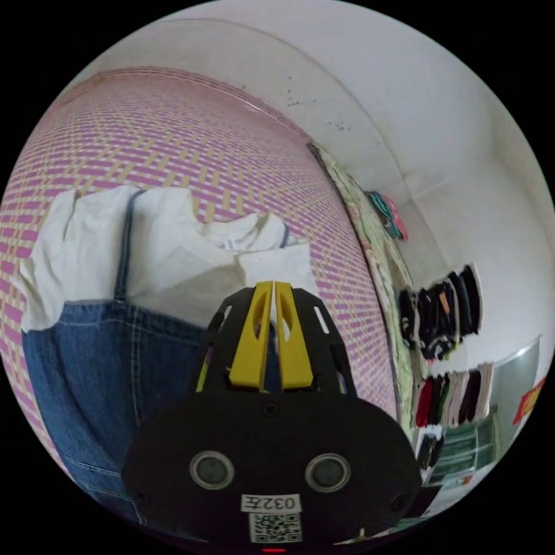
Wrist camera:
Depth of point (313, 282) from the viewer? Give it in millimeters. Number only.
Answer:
429
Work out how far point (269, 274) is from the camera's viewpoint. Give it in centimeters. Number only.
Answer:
32.4
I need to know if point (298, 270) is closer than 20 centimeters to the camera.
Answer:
No
